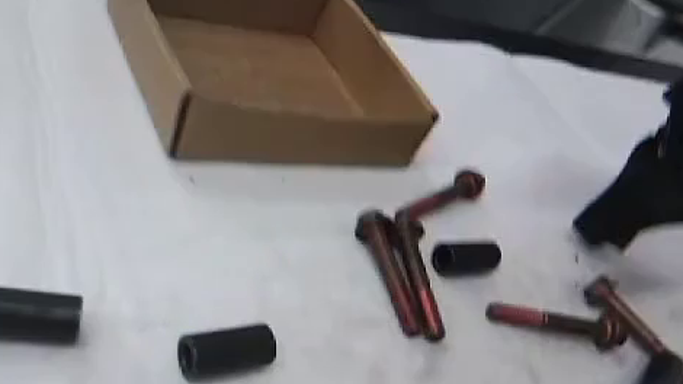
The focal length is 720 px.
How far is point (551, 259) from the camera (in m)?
0.422
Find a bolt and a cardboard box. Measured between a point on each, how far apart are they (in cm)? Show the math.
Bolt: pixel (374, 227), depth ≈ 35.6 cm
Cardboard box: pixel (260, 66), depth ≈ 45.5 cm
Offset across the image ≈ 12.9 cm
Depth offset = 45.5 - 35.6 = 9.9 cm
Straight-line distance = √(offset across the image² + depth offset²) = √(12.9² + 9.9²) = 16.3 cm
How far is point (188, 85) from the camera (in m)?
0.333
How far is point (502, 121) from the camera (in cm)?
53.3
